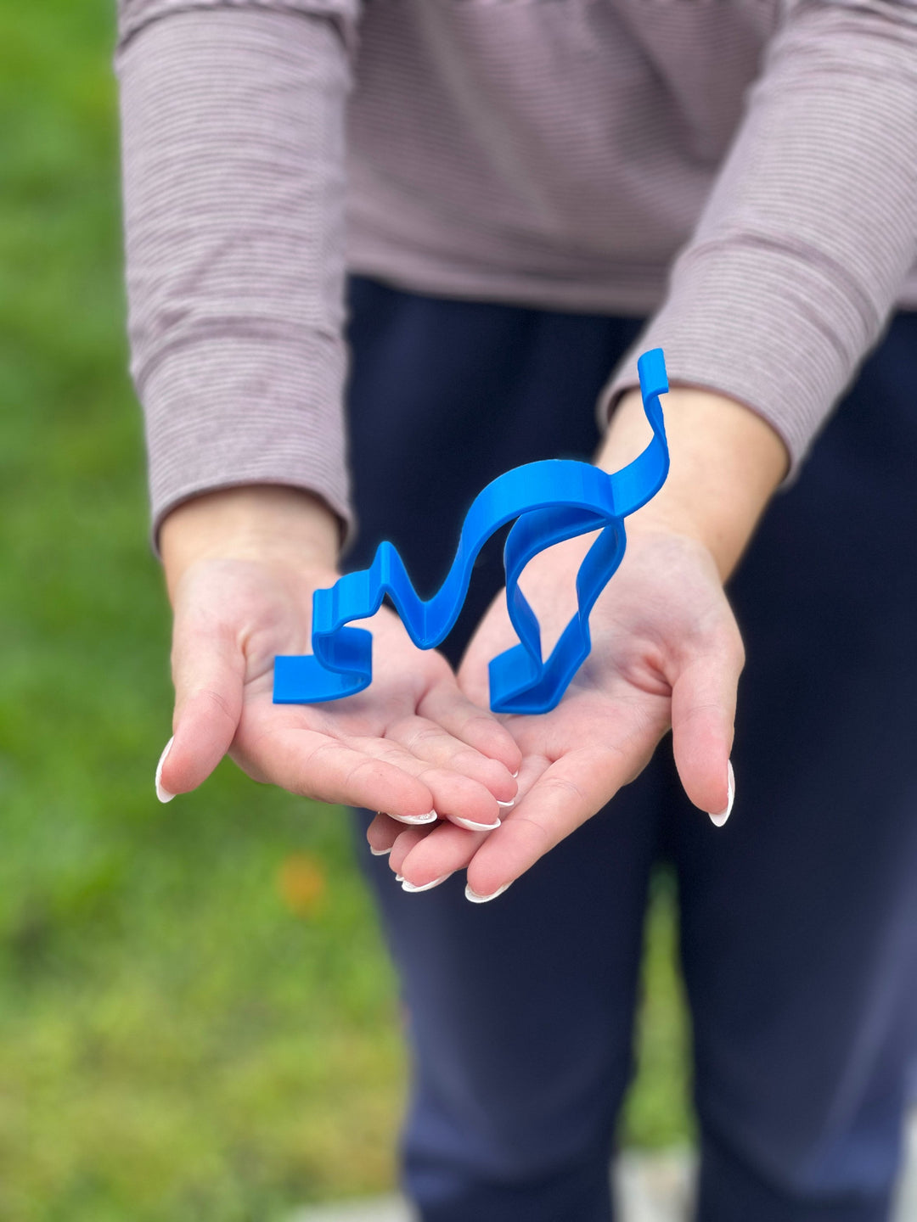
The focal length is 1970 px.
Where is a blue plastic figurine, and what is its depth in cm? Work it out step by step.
Pixel: (535, 528)
Edge pixels: (274, 700), (666, 458)
Apparent size = sqrt((666 - 274)**2 + (700 - 458)**2) = 461 px
Physical size ~ 15.0 cm
Distance = focal length * physical size / apparent size = 1970 * 15.0 / 461 = 64.1 cm
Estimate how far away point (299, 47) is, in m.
0.68
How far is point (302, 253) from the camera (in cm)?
67.7
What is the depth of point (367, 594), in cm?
63.1
